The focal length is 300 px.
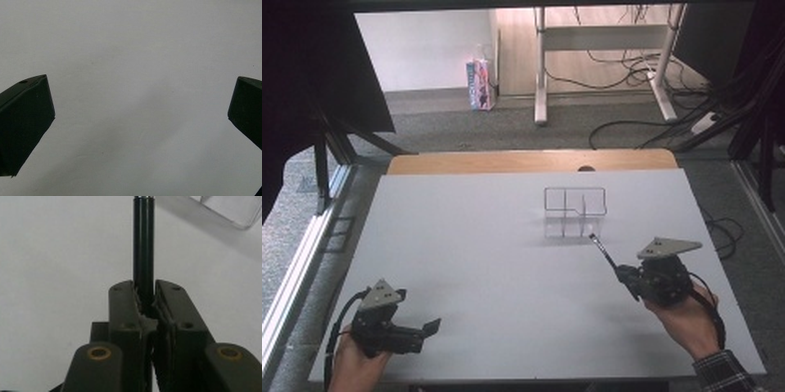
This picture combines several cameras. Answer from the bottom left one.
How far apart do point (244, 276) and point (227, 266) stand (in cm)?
1.4

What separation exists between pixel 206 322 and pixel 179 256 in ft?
0.18

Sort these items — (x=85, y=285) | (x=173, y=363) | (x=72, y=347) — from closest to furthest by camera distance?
(x=173, y=363) → (x=72, y=347) → (x=85, y=285)

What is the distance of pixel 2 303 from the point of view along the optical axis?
204 mm

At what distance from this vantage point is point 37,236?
232 mm

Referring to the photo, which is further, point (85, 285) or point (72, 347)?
point (85, 285)

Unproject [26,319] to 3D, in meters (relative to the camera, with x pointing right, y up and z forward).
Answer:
(-0.071, -0.018, 0.199)

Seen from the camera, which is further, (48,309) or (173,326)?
(48,309)

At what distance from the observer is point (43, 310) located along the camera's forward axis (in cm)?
20.2

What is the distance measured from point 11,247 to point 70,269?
0.05m

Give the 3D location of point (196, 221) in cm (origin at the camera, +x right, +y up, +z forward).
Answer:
(5.2, 5.8, 24.0)

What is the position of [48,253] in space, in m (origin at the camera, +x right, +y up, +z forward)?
(-0.063, 0.032, 0.225)

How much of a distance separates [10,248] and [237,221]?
0.588 ft

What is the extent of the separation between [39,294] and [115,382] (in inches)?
6.29

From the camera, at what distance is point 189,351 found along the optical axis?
3.09 inches

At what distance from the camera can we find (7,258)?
0.22 metres

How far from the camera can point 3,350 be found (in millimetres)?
189

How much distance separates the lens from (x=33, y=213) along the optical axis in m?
0.24

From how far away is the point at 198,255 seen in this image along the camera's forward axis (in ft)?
0.74

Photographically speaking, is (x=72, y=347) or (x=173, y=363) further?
(x=72, y=347)

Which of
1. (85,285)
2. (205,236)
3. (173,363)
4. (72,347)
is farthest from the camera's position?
(205,236)

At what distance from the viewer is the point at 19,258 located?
0.730 ft

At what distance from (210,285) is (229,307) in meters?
0.02
